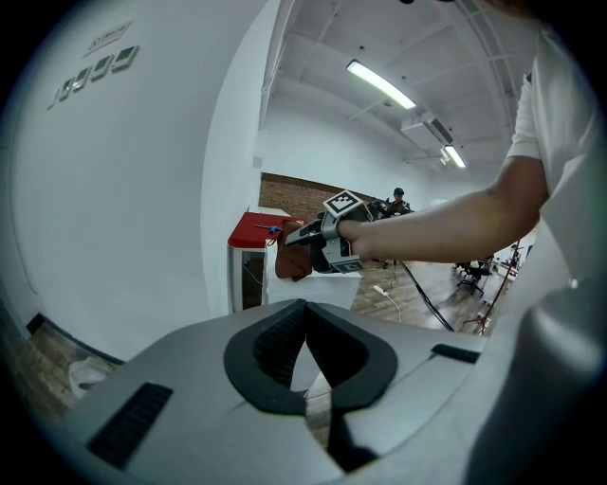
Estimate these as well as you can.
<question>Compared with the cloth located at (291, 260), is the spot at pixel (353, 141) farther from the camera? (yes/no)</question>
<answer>Yes.</answer>
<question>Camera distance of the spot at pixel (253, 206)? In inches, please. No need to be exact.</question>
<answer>The spot at pixel (253, 206) sits about 99 inches away.</answer>
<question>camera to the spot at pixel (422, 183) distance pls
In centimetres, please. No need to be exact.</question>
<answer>Its depth is about 375 centimetres.</answer>
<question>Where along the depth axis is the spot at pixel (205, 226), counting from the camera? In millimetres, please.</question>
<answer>356 millimetres, roughly.</answer>
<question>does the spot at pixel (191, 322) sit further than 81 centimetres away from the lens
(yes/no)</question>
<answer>No.</answer>
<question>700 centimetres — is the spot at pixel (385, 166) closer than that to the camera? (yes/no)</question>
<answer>Yes.</answer>
